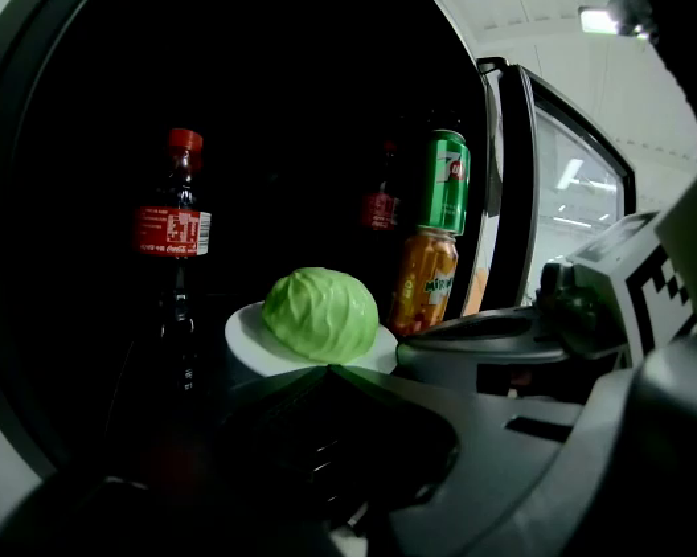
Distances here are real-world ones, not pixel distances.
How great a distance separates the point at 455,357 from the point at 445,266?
0.307 ft

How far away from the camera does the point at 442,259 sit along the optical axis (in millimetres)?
186

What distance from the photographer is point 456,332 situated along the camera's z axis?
5.56 inches

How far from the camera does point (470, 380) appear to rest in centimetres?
11.7

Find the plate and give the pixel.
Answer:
[245, 334]

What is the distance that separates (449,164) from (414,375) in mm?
191

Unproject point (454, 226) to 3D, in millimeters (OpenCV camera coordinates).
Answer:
(104, -49, 183)

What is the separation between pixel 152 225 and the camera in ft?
0.262

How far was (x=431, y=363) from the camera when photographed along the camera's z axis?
133 millimetres

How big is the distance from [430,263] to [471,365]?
0.101 metres

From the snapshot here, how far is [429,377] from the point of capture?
0.135 m

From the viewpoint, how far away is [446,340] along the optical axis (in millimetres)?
131

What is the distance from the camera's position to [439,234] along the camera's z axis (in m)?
0.188

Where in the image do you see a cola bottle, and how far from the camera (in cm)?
(171, 229), 8.6 cm

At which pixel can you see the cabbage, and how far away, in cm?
(322, 314), 13.0 cm

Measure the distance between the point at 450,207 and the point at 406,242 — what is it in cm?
5.6

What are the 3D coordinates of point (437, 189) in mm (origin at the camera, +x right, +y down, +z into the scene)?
(88, -85, 179)
